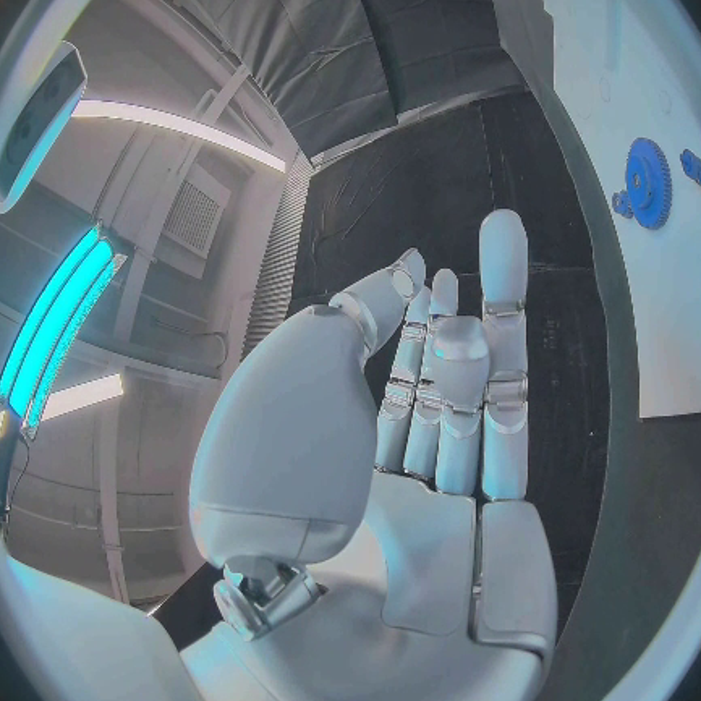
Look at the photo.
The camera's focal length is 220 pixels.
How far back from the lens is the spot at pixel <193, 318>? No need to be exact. Close to 59 in.
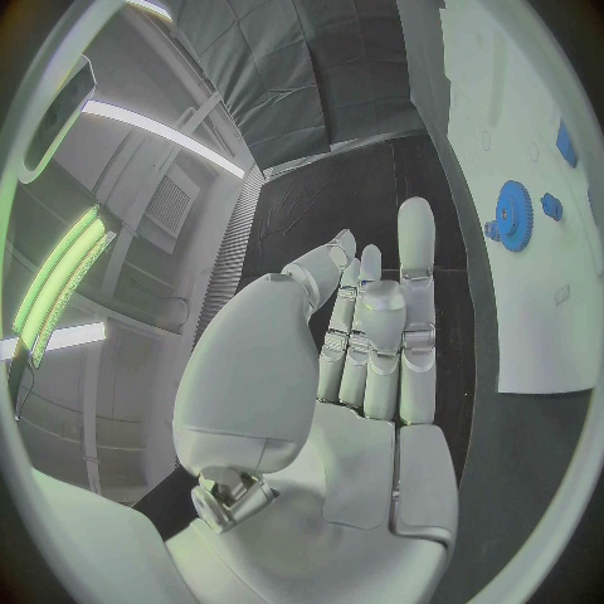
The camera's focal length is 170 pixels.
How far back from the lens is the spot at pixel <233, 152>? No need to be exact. Close to 77 in.
